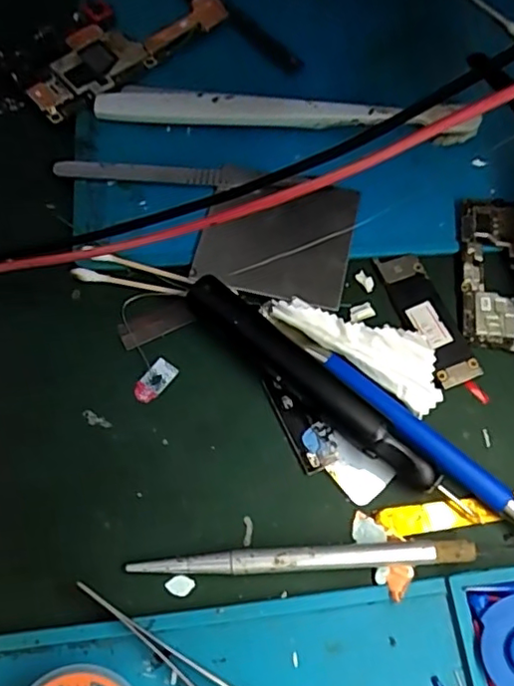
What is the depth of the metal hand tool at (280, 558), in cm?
22.2
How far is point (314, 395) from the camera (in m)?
0.231
